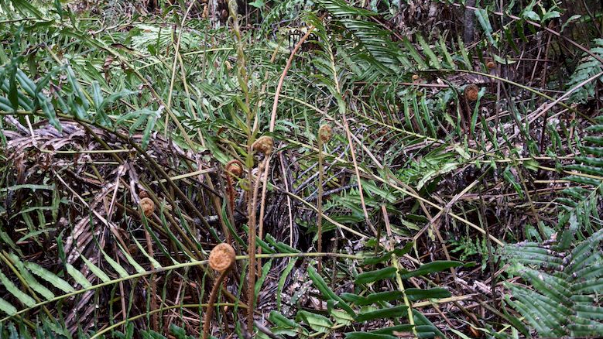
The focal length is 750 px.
distance from camera to the unfurling fern shoot located at (153, 280)? ~1.54 m
Work out how long the unfurling fern shoot located at (153, 280) is. ~0.29 m
